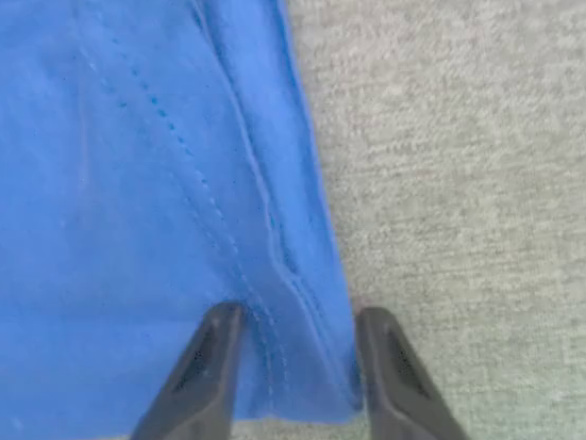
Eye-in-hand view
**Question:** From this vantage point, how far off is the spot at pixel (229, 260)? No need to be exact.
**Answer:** about 10 centimeters

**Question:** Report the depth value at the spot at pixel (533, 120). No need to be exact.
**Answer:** about 9 centimeters

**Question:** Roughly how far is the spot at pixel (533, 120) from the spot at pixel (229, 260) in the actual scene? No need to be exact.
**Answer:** about 6 centimeters

